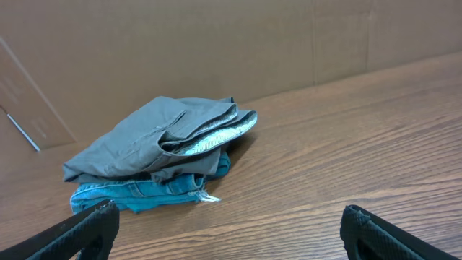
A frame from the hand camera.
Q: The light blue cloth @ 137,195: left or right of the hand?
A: Left
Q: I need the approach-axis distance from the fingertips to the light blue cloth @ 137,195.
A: 7.5 in
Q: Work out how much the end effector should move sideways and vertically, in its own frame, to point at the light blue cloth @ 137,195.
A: 5.3 in left / 6.3 in down
